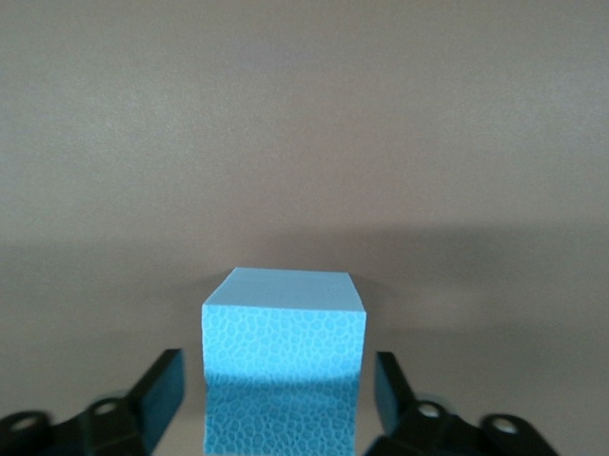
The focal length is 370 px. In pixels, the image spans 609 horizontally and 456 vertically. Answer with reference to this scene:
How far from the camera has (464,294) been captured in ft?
0.642

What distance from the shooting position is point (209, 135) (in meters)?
0.186

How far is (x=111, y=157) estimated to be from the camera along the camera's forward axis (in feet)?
0.615

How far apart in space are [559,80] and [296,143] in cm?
13.6

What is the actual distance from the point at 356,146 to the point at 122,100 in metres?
0.120

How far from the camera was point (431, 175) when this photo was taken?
0.618 feet

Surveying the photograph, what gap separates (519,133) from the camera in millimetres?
186

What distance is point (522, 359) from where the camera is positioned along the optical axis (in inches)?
7.87

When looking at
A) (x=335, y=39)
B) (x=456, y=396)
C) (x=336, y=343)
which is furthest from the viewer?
(x=456, y=396)

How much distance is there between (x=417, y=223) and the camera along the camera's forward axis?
19.1cm

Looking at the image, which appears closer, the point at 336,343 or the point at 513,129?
the point at 336,343

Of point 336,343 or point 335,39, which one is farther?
point 335,39

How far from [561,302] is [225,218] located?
0.608ft

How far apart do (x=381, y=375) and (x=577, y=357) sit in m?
0.137

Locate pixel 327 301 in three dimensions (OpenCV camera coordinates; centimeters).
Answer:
(0.8, 2.8, 14.1)

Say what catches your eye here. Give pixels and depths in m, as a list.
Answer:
- blue block (284,332): 0.131 m

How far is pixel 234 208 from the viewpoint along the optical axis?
190 mm

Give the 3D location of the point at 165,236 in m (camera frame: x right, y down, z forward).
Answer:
(-0.074, 0.003, 0.192)
